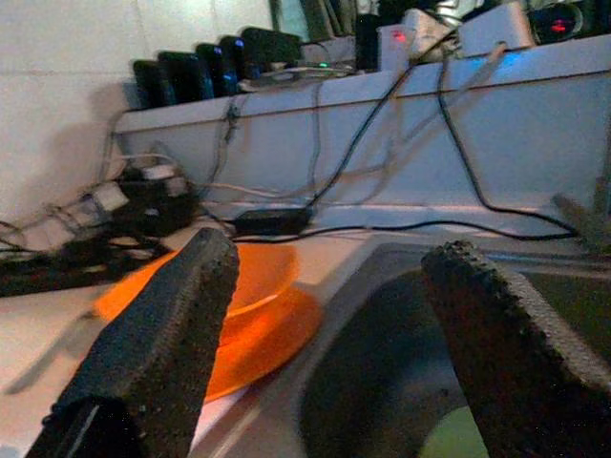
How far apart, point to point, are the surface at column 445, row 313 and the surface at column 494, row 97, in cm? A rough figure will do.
45 cm

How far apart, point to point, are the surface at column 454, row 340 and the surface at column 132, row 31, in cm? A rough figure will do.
100 cm

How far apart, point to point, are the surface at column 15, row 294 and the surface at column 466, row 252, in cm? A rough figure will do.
65 cm

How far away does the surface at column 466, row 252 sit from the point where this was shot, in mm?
I'd estimate 88 mm.

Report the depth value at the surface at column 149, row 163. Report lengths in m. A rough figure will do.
The depth is 0.80 m.

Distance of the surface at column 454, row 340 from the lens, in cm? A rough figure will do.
I'd estimate 9 cm.

